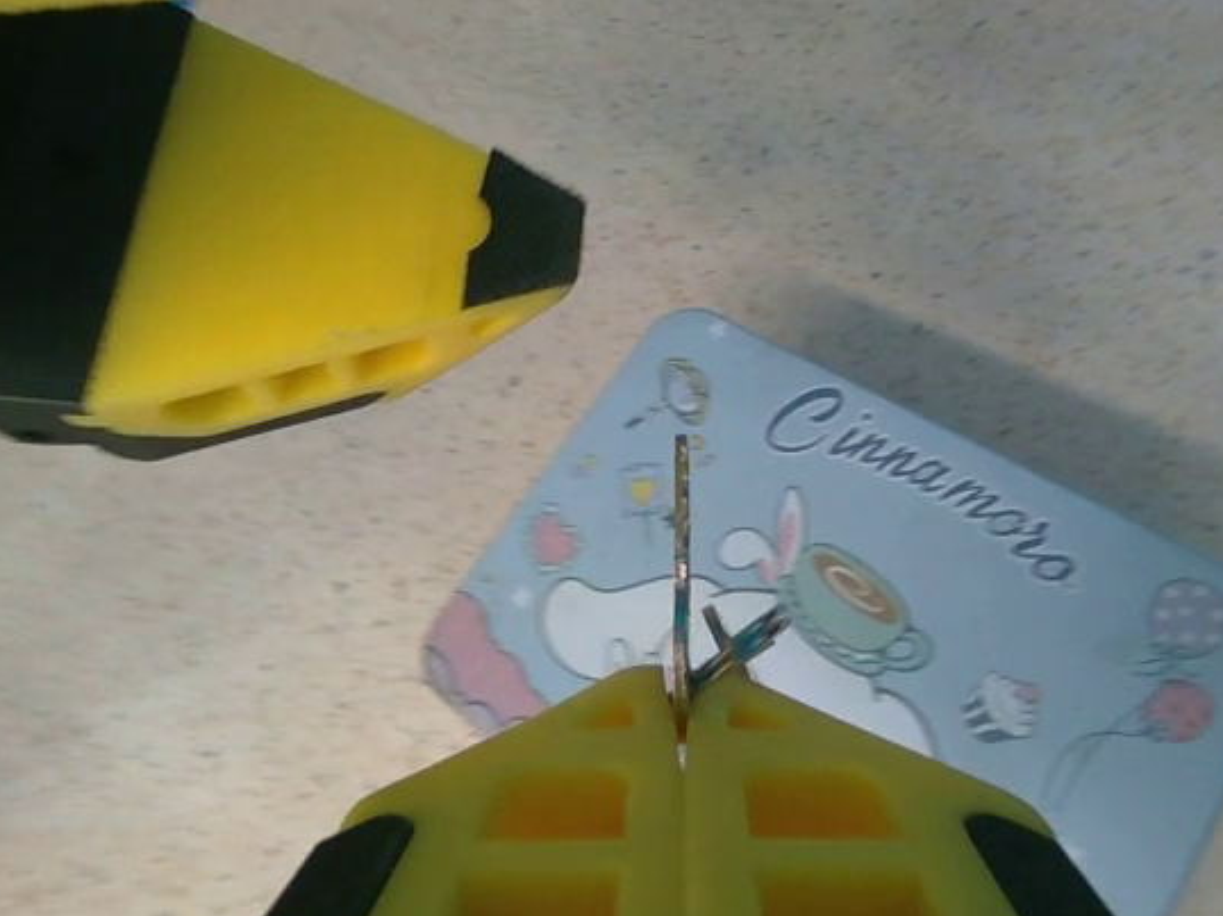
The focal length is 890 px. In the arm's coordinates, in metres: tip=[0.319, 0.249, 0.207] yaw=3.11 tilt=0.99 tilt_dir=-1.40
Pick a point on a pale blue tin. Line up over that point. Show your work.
Pale blue tin: at (1010, 587)
Where the gripper would land: (881, 817)
Error right in the picture ≈ 0.042 m
Error up in the picture ≈ 0.042 m
Picture right, in the arm's axes = (cos(yaw), sin(yaw)) = (cos(3.11), sin(3.11)) = (-1.000, 0.032)
Picture up, in the arm's axes = (-sin(yaw), cos(yaw)) = (-0.032, -1.000)
Move = error right * picture right + error up * picture up = 0.042 * (-1.000, 0.032) + 0.042 * (-0.032, -1.000) = (-0.043, -0.041) m
Goal = tip + move = (0.319, 0.249) + (-0.043, -0.041) = (0.276, 0.208) m
Distance to move = sqrt((-0.043)^2 + (-0.041)^2) = 0.059 m
Lined up already (within 0.02 m)? 0.059 >= 0.02, so no
